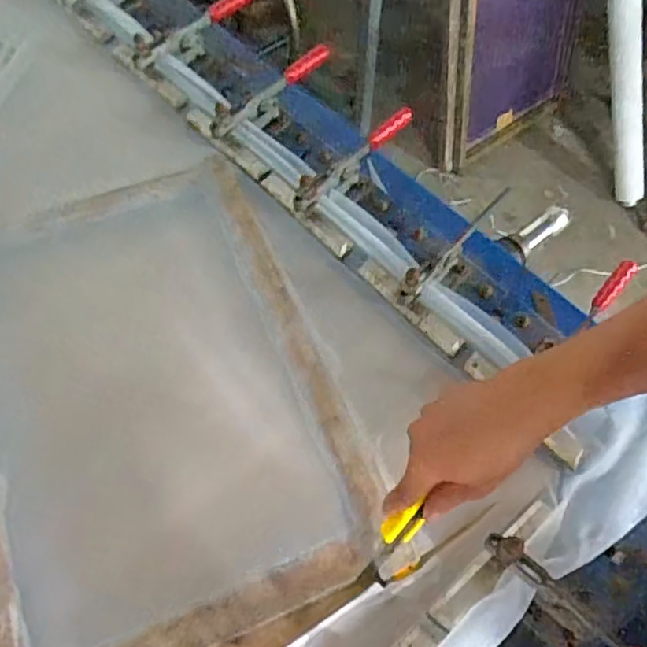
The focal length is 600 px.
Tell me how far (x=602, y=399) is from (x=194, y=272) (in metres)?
0.455

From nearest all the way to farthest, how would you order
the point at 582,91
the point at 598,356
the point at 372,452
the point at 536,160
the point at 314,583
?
the point at 598,356 < the point at 314,583 < the point at 372,452 < the point at 536,160 < the point at 582,91

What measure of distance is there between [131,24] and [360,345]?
0.592 metres

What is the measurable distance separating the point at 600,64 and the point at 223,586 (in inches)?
79.48

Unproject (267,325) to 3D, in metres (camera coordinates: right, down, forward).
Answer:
(-0.060, 0.003, 0.660)

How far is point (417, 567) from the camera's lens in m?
0.525

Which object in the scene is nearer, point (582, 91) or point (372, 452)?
point (372, 452)

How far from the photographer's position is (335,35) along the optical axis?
1993 mm

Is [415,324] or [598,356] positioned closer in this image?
[598,356]

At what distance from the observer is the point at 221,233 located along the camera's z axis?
2.340 ft

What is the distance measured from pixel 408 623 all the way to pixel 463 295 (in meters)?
0.348

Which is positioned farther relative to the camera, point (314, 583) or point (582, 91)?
point (582, 91)

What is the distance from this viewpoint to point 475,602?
0.495 m

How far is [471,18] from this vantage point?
1625 mm

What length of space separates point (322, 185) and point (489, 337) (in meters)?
0.265

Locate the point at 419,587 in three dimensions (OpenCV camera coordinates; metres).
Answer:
(0.084, 0.232, 0.515)

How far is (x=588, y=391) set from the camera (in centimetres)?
39.0

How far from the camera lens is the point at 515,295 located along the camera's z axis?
0.696m

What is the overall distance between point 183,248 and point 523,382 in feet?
1.426

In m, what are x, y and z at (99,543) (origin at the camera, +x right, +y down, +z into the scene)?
(-0.201, 0.199, 0.546)

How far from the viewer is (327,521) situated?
0.550 meters

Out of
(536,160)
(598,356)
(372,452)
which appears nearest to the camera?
(598,356)

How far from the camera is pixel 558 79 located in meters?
1.898
